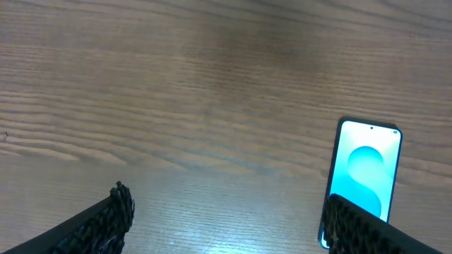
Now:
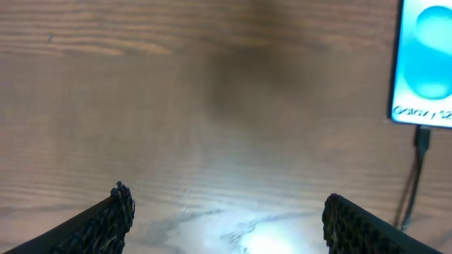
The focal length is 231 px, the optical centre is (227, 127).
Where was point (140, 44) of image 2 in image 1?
[96, 152]
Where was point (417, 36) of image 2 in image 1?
[348, 171]
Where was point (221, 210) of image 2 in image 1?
out of view
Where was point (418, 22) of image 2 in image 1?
[349, 159]
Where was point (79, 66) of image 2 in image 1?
[34, 168]
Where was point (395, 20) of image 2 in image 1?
[332, 152]
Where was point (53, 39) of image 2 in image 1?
[8, 139]
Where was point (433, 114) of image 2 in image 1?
hidden
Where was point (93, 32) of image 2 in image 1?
[50, 136]
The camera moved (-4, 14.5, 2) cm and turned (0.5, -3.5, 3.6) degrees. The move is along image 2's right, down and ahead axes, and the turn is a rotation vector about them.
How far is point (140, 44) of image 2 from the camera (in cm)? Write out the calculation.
Same point in image 1: (96, 152)
Lens distortion: small
Without the rotation = (96, 152) rotated by (-0.5, 3.5, -3.6) degrees = (116, 161)
Shift in y = 161 - 44 = 117 px
Pixels from centre = 161 - 127 = 34 px
Depth = (focal length * move down - pixels from centre * move ahead) / shift = (231 * 14.5 - 34 * 2) / 117 = (3349.5 - 68) / 117 = 3281.5 / 117 = 28.0 cm
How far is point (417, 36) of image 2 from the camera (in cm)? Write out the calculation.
Same point in image 1: (348, 171)
Lens distortion: small
Without the rotation = (348, 171) rotated by (-0.5, 3.5, -3.6) degrees = (370, 166)
Shift in y = 166 - 36 = 130 px
Pixels from centre = 166 - 127 = 39 px
Depth = (focal length * move down - pixels from centre * move ahead) / shift = (231 * 14.5 - 39 * 2) / 130 = (3349.5 - 78) / 130 = 3271.5 / 130 = 25.2 cm
